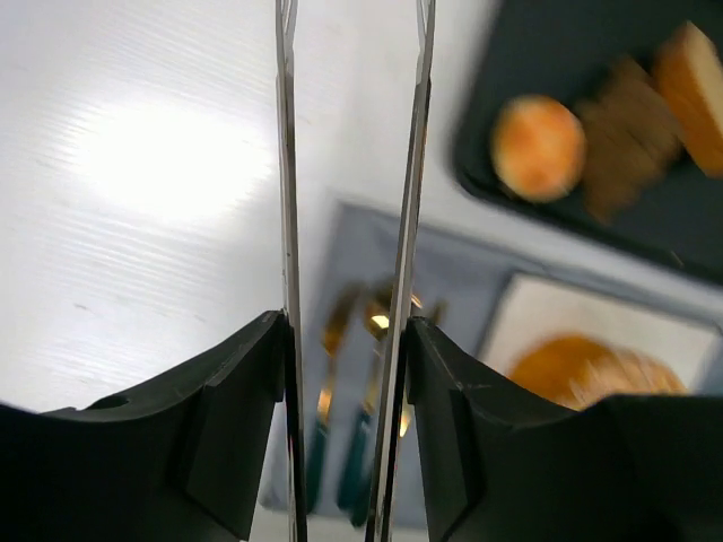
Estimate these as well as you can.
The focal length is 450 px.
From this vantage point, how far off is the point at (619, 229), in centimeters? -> 35.8 centimeters from the camera.
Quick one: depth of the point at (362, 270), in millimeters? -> About 313 millimeters from the camera.
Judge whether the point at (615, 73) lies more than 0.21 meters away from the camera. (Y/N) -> Y
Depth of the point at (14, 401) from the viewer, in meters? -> I'd say 0.288 meters.
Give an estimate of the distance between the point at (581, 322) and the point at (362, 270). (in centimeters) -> 18.2 centimeters or so.
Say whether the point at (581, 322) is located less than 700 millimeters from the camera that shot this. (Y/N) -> Y
